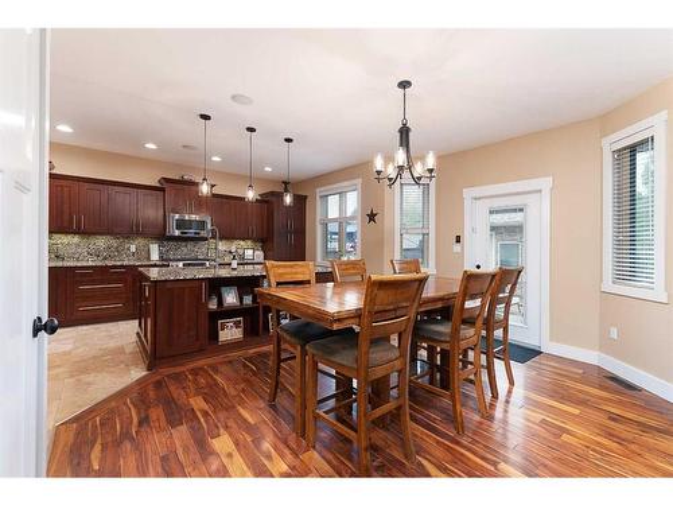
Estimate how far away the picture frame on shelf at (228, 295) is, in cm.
328.7
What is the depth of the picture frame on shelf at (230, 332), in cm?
332.0
